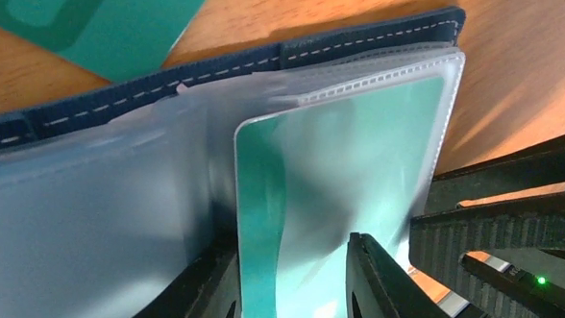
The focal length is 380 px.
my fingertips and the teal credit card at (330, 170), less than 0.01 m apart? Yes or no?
no

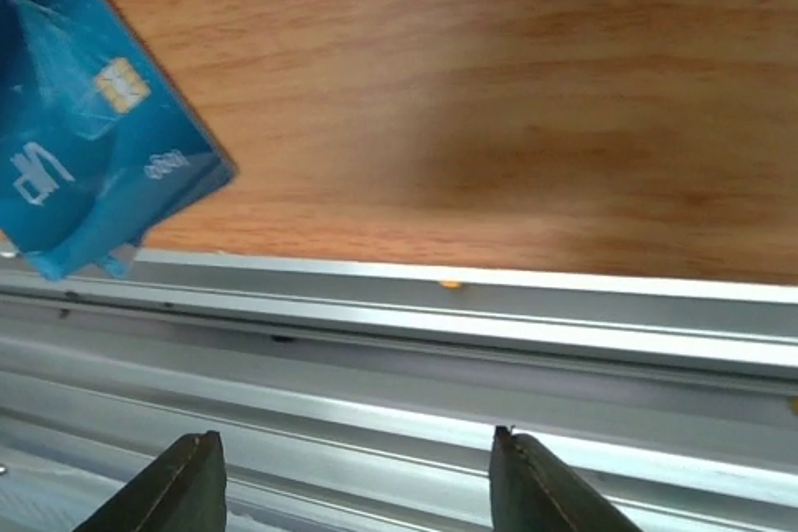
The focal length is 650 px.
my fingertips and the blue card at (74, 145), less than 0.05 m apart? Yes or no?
no

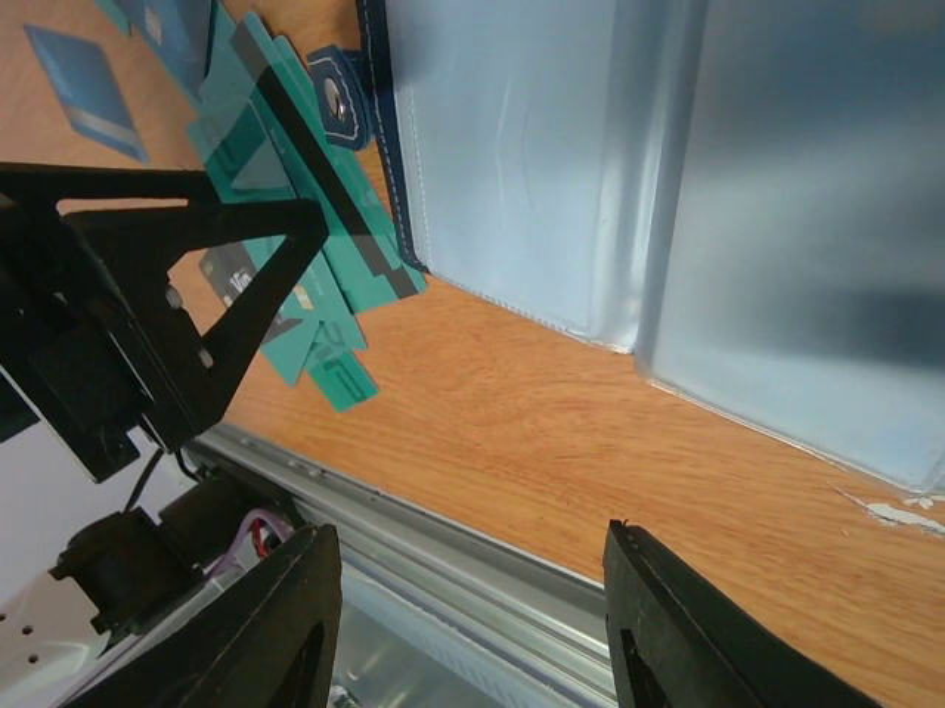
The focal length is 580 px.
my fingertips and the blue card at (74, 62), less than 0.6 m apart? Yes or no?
yes

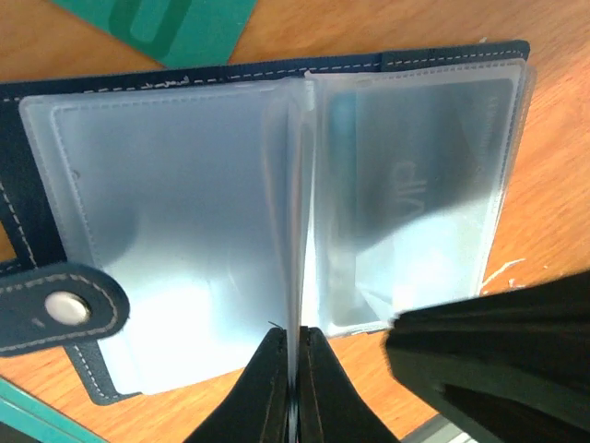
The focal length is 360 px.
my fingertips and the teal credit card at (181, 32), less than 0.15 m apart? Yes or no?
yes

